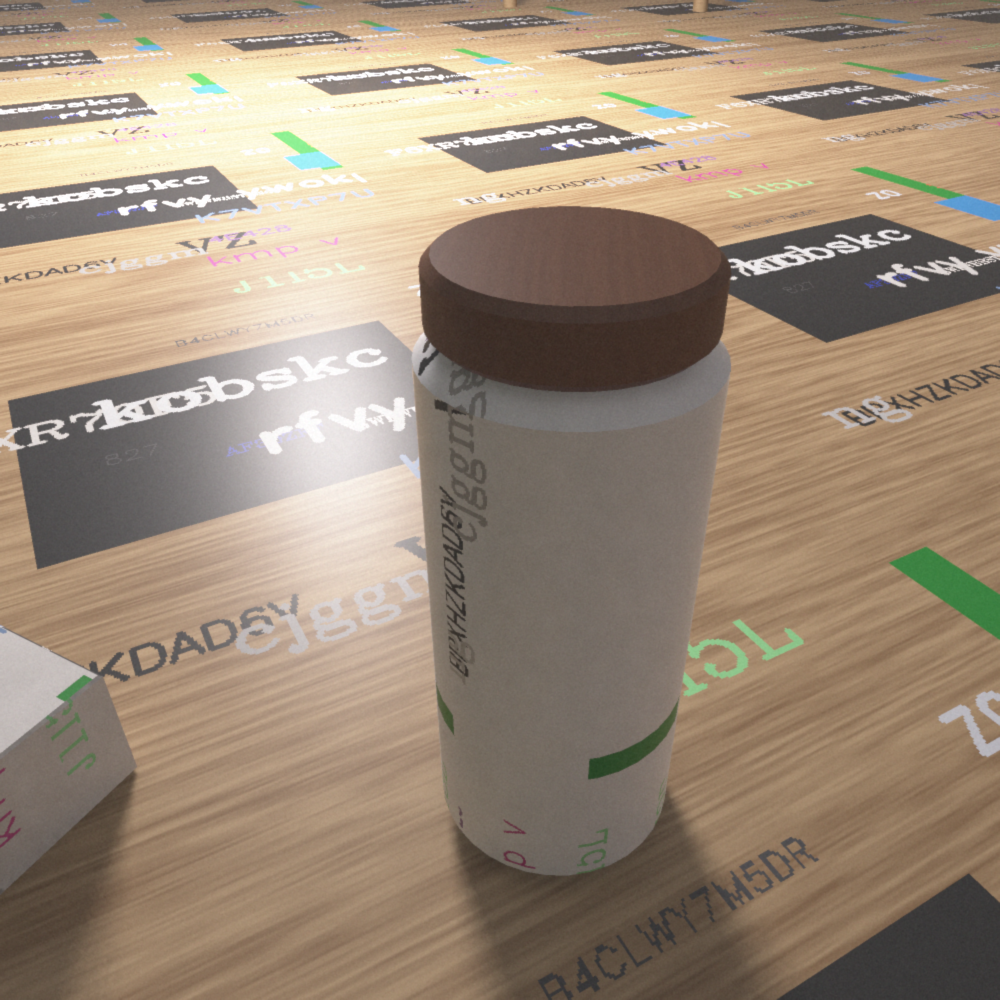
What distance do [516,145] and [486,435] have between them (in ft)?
2.521

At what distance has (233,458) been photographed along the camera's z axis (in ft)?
1.275

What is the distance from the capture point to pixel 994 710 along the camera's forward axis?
26.7cm

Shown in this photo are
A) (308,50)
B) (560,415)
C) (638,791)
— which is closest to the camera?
(560,415)

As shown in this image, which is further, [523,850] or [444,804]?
[444,804]

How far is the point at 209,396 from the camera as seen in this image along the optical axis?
436 millimetres

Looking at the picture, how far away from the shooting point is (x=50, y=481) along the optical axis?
37.5 cm

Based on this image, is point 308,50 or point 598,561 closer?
point 598,561

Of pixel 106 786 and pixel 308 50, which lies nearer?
pixel 106 786

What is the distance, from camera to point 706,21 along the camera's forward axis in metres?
1.571

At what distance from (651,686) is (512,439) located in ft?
0.231

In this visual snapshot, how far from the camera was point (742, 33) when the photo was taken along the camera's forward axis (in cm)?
144.4

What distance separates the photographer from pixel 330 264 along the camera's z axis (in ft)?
1.921

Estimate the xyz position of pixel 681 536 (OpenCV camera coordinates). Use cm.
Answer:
(3.4, 0.7, 16.8)

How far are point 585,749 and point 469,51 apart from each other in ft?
4.399

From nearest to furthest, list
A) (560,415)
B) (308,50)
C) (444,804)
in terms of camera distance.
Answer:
(560,415) < (444,804) < (308,50)

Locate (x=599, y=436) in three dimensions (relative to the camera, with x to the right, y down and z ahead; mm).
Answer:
(16, -10, 146)

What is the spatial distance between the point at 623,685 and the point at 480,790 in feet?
0.166

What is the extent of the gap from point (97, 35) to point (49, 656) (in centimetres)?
161.4

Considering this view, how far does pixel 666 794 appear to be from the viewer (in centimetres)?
24.4

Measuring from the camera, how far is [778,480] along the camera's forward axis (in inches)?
14.57

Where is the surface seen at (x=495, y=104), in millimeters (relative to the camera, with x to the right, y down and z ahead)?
(-5, -449, 1002)
